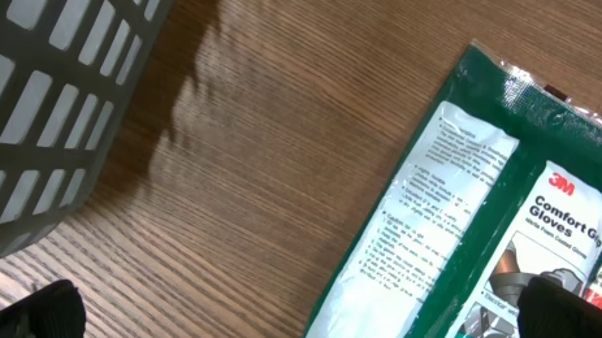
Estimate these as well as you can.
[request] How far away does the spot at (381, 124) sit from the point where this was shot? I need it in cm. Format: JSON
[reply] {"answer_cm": 26.4}
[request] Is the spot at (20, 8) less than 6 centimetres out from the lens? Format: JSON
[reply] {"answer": false}
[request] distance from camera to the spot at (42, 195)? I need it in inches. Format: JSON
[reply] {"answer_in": 7.1}
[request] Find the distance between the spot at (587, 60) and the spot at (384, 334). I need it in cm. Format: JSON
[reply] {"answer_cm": 21.5}
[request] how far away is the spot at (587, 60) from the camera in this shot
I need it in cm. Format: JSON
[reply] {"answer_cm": 26.6}
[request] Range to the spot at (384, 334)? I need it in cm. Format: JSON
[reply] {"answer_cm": 24.0}
